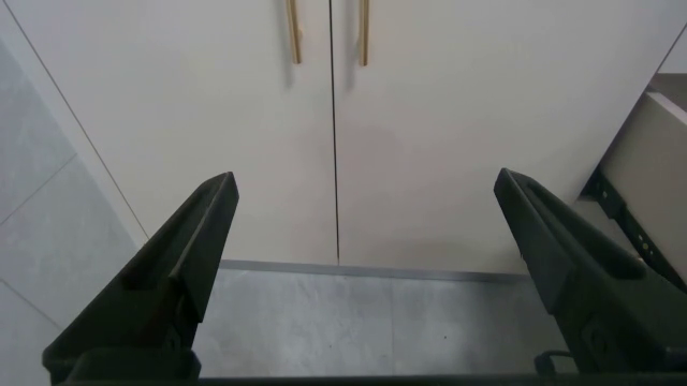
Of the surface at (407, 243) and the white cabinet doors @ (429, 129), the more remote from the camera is the surface at (407, 243).
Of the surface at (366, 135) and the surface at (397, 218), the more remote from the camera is the surface at (397, 218).
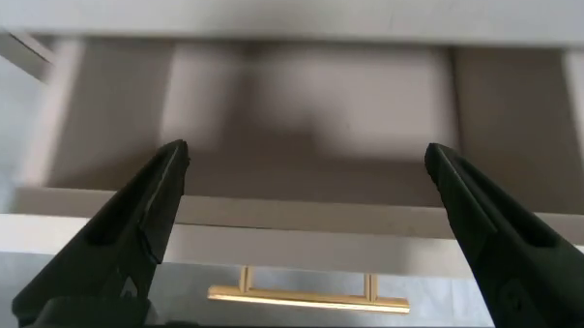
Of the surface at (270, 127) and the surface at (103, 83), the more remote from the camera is the surface at (270, 127).
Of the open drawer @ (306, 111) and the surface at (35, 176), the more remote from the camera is the open drawer @ (306, 111).
